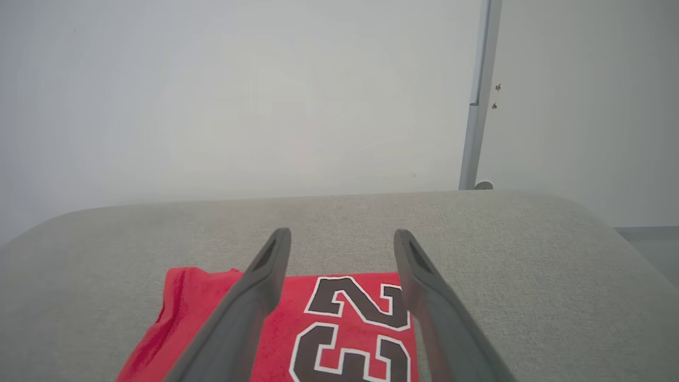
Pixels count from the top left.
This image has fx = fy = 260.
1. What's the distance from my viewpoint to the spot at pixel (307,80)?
0.515 metres
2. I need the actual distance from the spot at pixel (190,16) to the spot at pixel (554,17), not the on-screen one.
0.664 metres
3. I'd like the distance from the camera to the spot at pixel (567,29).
0.471 metres
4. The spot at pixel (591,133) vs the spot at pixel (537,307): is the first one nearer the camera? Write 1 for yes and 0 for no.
0
